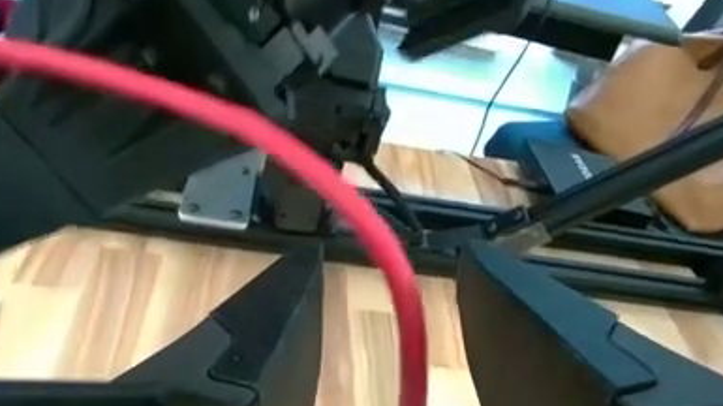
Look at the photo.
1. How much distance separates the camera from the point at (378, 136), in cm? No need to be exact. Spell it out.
thirty-nine centimetres
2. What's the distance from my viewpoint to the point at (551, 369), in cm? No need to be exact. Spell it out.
seven centimetres
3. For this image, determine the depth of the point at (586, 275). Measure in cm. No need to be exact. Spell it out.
forty-nine centimetres
